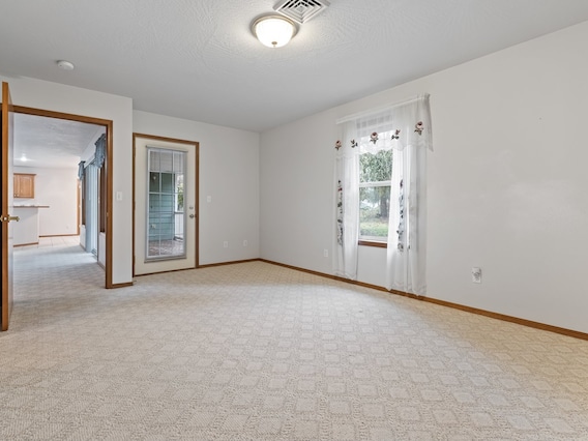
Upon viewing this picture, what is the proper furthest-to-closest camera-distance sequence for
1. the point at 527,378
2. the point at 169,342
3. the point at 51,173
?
1. the point at 51,173
2. the point at 169,342
3. the point at 527,378

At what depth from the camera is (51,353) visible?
2166 mm

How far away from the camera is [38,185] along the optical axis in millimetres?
10037

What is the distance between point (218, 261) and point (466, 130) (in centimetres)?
422

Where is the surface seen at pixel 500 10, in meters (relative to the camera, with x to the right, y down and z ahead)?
(1.53, -1.56, 2.45)

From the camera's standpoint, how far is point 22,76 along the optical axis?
3411 millimetres

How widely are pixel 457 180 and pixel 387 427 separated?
2.65 meters

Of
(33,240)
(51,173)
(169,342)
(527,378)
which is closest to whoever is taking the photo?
(527,378)

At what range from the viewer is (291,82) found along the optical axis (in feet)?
12.1

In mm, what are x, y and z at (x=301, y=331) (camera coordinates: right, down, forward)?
(60, 936, 2692)

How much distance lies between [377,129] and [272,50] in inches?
68.2

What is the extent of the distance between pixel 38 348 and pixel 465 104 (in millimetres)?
4313

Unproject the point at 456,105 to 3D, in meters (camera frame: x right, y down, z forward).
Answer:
(1.67, -1.20, 3.40)

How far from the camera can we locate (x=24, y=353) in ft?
7.07

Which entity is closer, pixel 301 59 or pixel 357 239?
pixel 301 59

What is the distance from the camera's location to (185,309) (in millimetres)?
3217

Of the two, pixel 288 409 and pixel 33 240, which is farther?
pixel 33 240

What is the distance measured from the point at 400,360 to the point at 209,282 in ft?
9.54

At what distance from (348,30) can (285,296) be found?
2.75m

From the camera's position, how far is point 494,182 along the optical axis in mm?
3149

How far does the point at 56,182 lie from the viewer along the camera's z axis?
10.4 m

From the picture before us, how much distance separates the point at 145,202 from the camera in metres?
4.88

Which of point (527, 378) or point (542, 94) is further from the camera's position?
point (542, 94)
